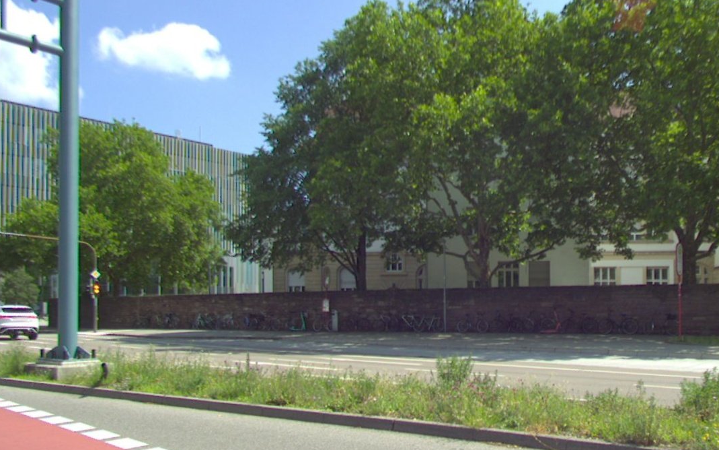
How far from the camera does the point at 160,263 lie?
61130mm

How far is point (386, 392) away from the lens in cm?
930

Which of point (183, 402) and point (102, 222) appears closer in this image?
point (183, 402)

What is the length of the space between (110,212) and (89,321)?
9107 mm

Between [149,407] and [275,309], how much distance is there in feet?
104

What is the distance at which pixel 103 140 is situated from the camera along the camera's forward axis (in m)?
54.5

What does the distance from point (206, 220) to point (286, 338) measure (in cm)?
2129

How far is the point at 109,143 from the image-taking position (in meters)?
55.1

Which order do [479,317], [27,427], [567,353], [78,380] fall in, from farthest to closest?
1. [479,317]
2. [567,353]
3. [78,380]
4. [27,427]

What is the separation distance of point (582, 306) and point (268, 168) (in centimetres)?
1680

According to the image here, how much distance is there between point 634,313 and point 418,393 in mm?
23675

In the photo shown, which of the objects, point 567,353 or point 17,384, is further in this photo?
point 567,353

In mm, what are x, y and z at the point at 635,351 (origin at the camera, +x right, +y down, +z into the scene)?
(8542, 3782, 19705)

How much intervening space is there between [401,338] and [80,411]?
23.1m

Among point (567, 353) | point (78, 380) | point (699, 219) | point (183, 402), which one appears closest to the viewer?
point (183, 402)

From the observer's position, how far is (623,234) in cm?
3340

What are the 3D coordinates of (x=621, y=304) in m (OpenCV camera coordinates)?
(11.84, 3.45, 28.98)

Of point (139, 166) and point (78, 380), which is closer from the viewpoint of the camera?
point (78, 380)

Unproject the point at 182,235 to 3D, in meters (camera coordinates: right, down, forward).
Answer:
(-13.14, 0.89, 52.86)

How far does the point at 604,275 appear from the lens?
59.1 metres

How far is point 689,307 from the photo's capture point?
1081 inches

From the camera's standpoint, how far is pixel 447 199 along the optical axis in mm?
35667

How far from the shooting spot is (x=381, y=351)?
26.1m
